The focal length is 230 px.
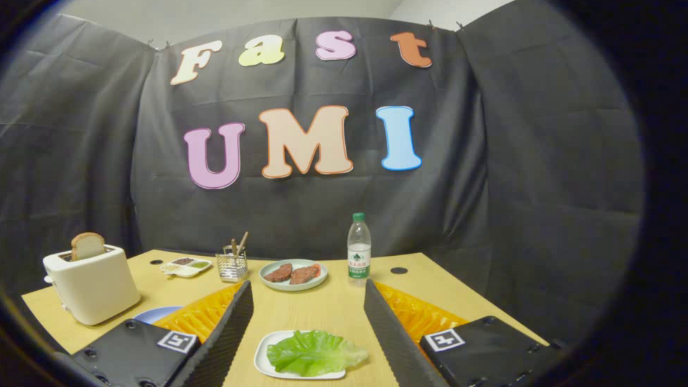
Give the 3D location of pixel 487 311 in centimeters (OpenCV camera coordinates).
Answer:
(33.5, 29.8, 37.6)

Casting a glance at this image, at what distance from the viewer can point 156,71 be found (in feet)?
2.772

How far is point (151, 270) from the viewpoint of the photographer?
0.582 m

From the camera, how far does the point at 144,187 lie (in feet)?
2.765

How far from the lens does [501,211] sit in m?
0.828

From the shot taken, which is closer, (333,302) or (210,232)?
(333,302)

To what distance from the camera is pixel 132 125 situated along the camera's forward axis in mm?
787

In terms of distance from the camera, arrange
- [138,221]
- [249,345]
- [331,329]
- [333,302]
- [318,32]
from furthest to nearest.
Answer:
[318,32] > [138,221] > [333,302] > [331,329] > [249,345]

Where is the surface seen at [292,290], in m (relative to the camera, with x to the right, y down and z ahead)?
(-0.134, 0.303, 0.561)

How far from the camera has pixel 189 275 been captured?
1.936 ft

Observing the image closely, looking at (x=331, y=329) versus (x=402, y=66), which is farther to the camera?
(x=402, y=66)

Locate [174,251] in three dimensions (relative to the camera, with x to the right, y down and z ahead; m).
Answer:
(-0.819, 0.329, 0.869)

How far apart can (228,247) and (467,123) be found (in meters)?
1.132

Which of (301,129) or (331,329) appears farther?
(301,129)

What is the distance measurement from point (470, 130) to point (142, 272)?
1518mm

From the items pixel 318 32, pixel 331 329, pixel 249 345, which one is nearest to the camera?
pixel 249 345

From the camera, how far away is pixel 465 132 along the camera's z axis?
90.6 cm

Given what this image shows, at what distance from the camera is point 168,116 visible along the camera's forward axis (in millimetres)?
882

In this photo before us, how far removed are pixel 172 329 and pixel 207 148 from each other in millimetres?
1056

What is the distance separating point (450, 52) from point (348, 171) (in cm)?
93.5

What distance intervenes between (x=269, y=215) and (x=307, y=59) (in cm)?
87.6

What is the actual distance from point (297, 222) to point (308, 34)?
1.115m

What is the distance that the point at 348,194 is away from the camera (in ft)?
3.118
